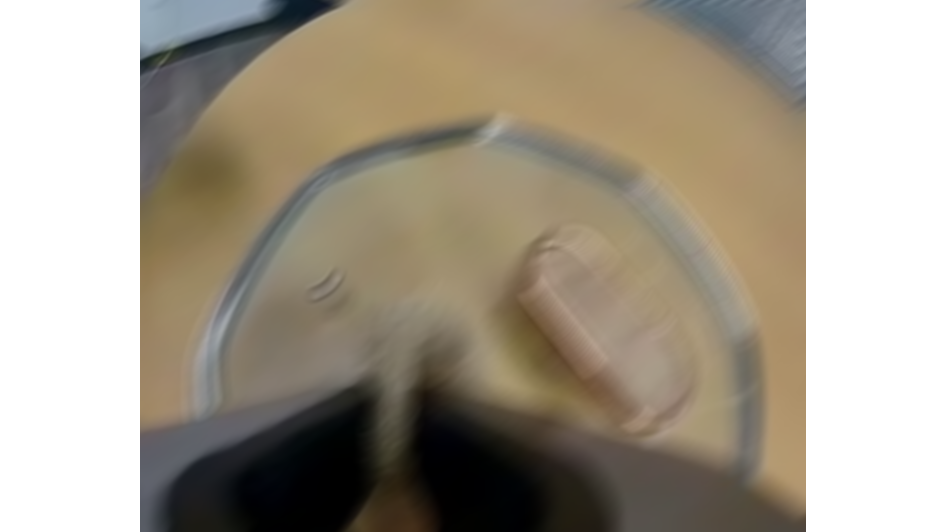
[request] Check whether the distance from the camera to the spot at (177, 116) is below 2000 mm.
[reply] yes
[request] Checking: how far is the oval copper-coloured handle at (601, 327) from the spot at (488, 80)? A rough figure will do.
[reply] roughly 245 mm
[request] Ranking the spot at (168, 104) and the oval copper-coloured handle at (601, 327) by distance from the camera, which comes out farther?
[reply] the spot at (168, 104)
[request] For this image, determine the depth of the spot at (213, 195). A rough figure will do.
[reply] roughly 166 mm
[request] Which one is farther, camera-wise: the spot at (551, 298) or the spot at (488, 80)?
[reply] the spot at (488, 80)
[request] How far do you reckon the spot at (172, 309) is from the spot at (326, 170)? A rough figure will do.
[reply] roughly 118 mm
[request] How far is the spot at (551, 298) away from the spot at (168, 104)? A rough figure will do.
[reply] roughly 1750 mm
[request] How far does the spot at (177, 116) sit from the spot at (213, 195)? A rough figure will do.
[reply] roughly 1465 mm
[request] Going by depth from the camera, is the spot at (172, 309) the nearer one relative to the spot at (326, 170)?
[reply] yes
